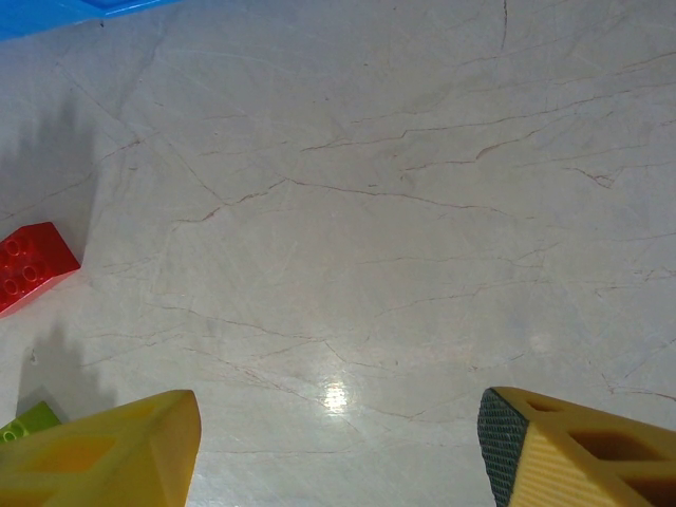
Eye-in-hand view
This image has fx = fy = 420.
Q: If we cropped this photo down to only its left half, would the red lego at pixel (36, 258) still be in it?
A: Yes
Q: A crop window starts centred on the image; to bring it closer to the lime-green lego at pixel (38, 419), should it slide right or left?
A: Left
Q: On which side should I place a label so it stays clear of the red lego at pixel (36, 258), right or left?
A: Right
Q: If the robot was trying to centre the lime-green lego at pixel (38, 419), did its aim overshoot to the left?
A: No
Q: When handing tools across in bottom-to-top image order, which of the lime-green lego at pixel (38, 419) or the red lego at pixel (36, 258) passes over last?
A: The red lego
